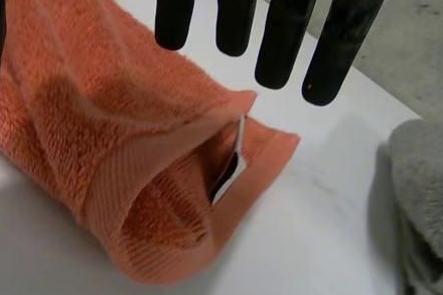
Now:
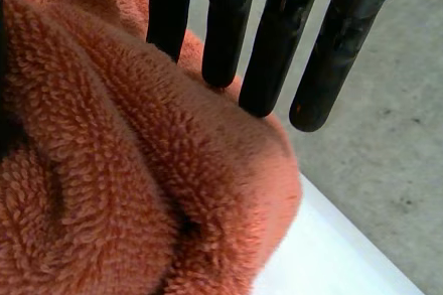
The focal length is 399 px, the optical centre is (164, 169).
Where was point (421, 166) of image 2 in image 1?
out of view
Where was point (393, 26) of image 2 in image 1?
out of view
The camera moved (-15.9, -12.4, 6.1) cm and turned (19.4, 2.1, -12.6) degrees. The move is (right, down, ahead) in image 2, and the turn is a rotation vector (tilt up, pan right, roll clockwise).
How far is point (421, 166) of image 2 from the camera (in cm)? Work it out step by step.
Match in image 1: out of view, so can't triangulate
Depth by eye ≈ 56.1 cm
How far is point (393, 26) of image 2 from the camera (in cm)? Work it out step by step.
Match in image 1: out of view, so can't triangulate
Depth by eye ≈ 57.4 cm
